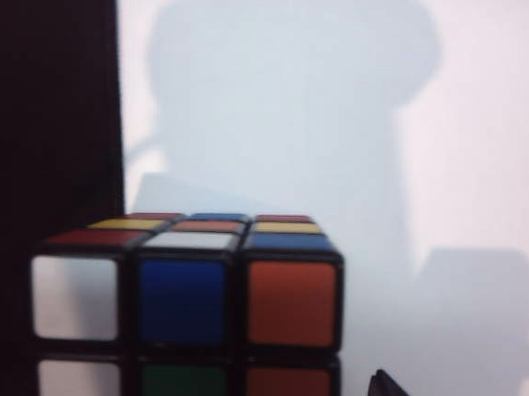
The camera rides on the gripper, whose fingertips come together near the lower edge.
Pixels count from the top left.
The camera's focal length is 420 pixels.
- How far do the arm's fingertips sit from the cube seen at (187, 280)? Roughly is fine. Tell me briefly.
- My estimate: 3 cm.
